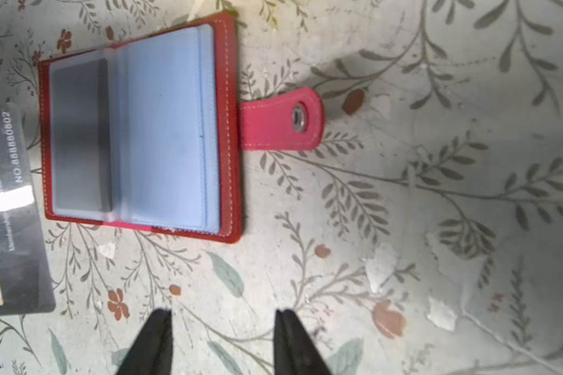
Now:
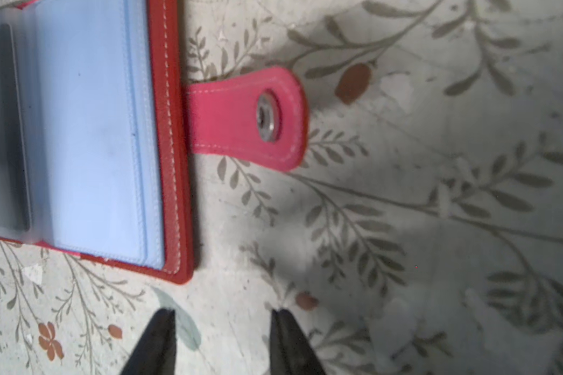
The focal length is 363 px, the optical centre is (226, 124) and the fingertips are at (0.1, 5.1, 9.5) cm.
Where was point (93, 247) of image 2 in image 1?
[163, 222]
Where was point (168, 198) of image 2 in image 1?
[224, 181]
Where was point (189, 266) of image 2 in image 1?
[238, 231]
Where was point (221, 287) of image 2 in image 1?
[261, 246]
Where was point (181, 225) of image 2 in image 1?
[233, 200]
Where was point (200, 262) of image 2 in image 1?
[245, 229]
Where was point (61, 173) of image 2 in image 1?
[141, 167]
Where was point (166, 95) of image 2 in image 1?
[226, 109]
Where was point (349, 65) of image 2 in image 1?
[351, 90]
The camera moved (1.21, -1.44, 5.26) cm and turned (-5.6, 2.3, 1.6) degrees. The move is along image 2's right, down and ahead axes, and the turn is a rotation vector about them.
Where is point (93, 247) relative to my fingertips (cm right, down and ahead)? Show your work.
Match in image 1: (163, 222)
Lens distortion: small
With the camera's turn undone = (163, 222) rotated by (5.6, -2.3, -1.6) degrees = (152, 187)
Parallax in y = 187 - 247 = -60 px
Pixels from centre = 187 - 124 = 63 px
Depth = (focal length * move down - pixels from centre * move ahead) / parallax = (363 * (-1.44) - 63 * 5.26) / (-60) = (-522.72 - 331.38) / (-60) = -854.1 / (-60) = 14.2 cm
Right of the camera ≈ -5.2 cm
Down from the camera ≈ 4.5 cm
Offset = (right, down, depth) - fingertips = (-5.2, 4.5, 14.2) - (0.1, 5.1, 9.5) = (-5.3, -0.6, 4.7) cm
Would closing now pinch that exact spot? no
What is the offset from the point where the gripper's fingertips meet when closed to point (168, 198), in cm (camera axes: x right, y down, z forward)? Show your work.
Match in image 1: (224, 181)
Lens distortion: small
With the camera's turn undone = (224, 181) rotated by (5.6, -2.3, -1.6) degrees = (211, 145)
Parallax in y = 145 - 198 = -53 px
Pixels from centre = 145 - 124 = 21 px
Depth = (focal length * move down - pixels from centre * move ahead) / parallax = (363 * (-1.44) - 21 * 5.26) / (-53) = (-522.72 - 110.46) / (-53) = -633.18 / (-53) = 11.9 cm
Right of the camera ≈ -1.9 cm
Down from the camera ≈ 2.2 cm
Offset = (right, down, depth) - fingertips = (-1.9, 2.2, 11.9) - (0.1, 5.1, 9.5) = (-2.0, -2.9, 2.4) cm
Would closing now pinch that exact spot? no
